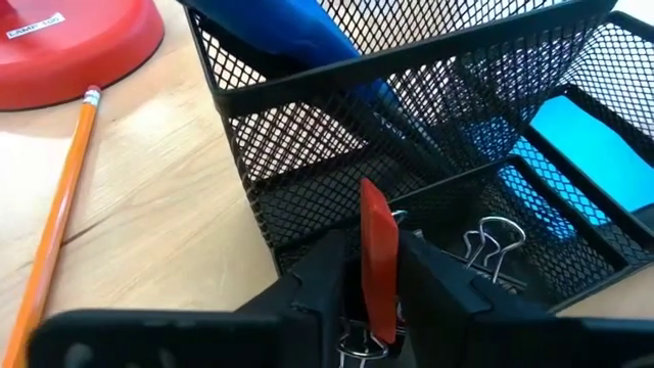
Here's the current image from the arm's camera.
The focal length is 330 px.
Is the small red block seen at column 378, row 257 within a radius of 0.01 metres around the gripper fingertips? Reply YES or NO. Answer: NO
